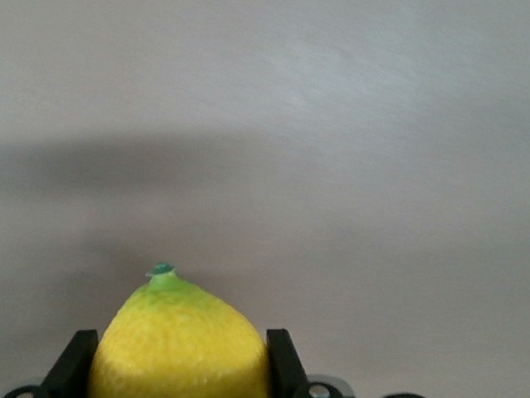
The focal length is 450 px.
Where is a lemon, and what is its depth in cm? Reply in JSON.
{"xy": [179, 385], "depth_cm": 12.1}
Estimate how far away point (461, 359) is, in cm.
25.0
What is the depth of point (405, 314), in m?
0.25
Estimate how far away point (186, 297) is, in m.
0.14
